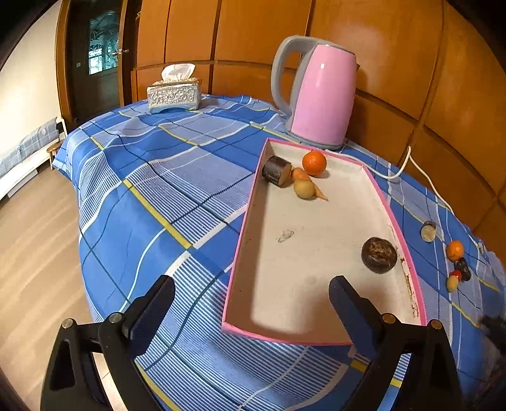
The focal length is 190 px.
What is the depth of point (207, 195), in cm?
23.5
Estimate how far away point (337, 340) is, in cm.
12.8
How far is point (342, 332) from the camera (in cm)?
13.3
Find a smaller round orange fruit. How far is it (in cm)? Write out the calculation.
Location: (313, 162)
Endpoints: (305, 154), (323, 172)
Size in the image = √((323 − 305)² + (172 − 154)²) = 25 px
Actual size ≈ 3.8 cm
Distance = focal length × actual size ÷ size in the image = 190 × 3.8 ÷ 25 = 28.9 cm
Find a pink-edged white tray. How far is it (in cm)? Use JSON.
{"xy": [278, 286], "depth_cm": 16.1}
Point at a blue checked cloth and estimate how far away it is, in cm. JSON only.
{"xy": [162, 184], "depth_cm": 23.9}
